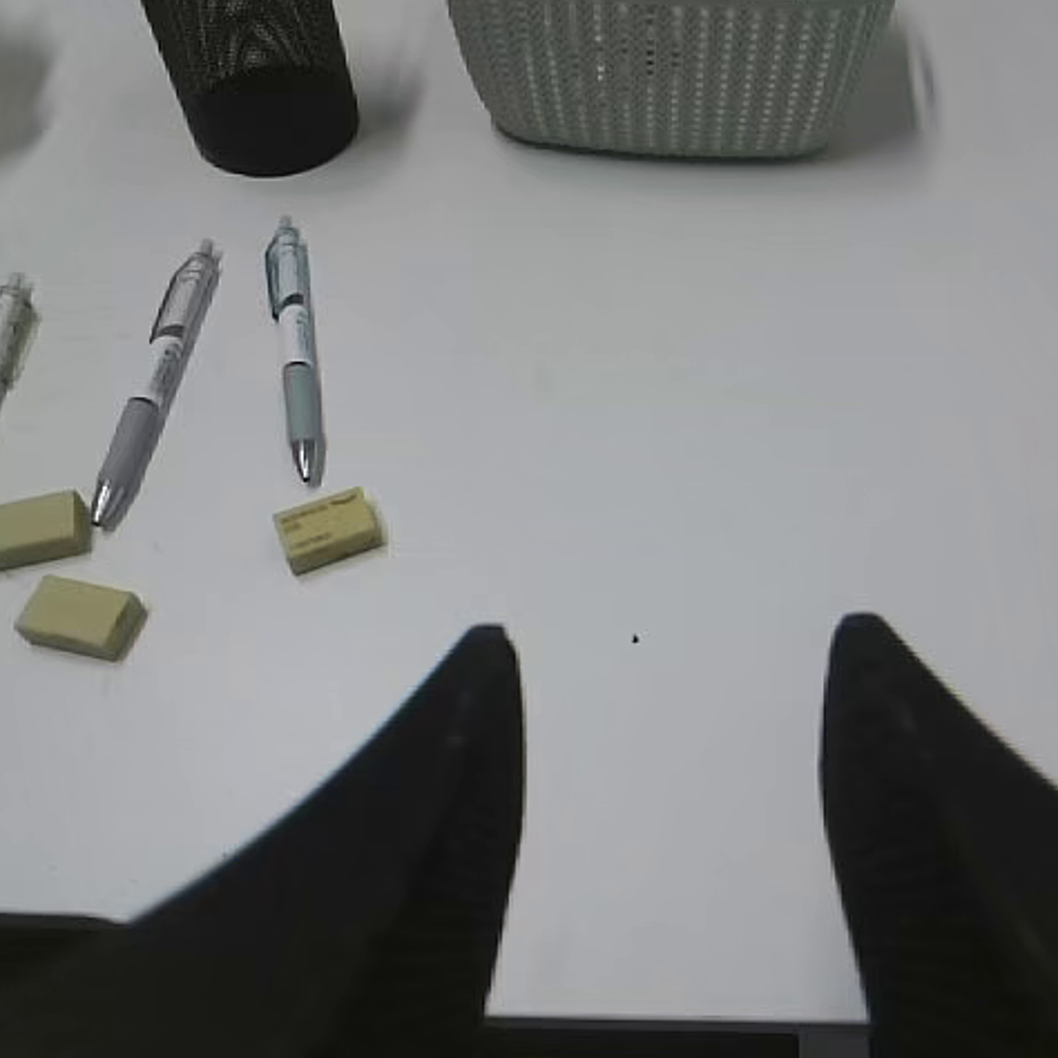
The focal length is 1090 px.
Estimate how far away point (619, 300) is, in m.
0.462
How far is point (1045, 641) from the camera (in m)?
0.377
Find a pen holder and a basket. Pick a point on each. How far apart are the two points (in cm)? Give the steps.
Pen holder: pixel (255, 63), depth ≈ 46.0 cm
Basket: pixel (628, 70), depth ≈ 47.1 cm
Gap in the image plane ≈ 15.4 cm
Depth gap = 47.1 - 46.0 = 1.1 cm
Straight-line distance = √(gap in the image plane² + depth gap²) = √(15.4² + 1.1²) = 15.4 cm
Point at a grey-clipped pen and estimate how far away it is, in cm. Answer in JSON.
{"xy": [190, 289], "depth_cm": 44.7}
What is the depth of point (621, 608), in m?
0.376
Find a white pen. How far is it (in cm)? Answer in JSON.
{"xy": [3, 333], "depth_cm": 43.2}
